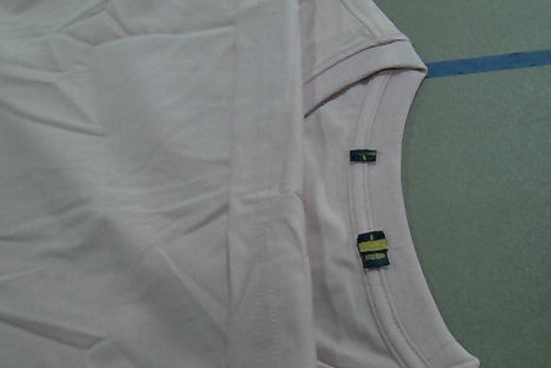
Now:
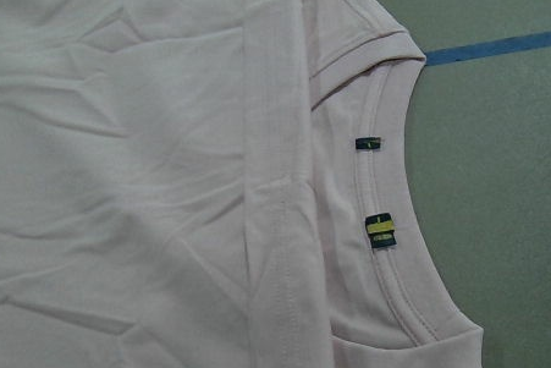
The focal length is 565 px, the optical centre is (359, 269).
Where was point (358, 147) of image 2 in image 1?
[352, 159]
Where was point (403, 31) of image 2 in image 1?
[404, 39]
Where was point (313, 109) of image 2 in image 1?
[306, 116]
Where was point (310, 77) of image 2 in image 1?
[304, 83]
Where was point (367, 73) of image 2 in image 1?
[364, 82]
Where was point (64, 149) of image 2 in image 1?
[37, 145]
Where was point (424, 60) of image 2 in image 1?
[425, 71]
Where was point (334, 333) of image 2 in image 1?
[319, 358]
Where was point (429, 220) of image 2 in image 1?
[425, 241]
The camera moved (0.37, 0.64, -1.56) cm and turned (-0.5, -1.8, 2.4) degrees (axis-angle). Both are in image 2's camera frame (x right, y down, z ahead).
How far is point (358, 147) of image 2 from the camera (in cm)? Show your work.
Same point in image 1: (352, 159)
Lens distortion: small
Corrected for the turn = (352, 159) rotated by (0.5, 1.8, -2.4) degrees = (365, 154)
Shift in x = 365 - 358 = 7 px, too small to triangulate
Depth ~ 28.1 cm
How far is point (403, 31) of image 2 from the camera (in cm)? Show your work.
Same point in image 1: (404, 39)
Lens distortion: small
Corrected for the turn = (404, 39) rotated by (0.5, 1.8, -2.4) degrees = (412, 31)
Shift in x = 412 - 403 = 9 px, too small to triangulate
Depth ~ 30.8 cm
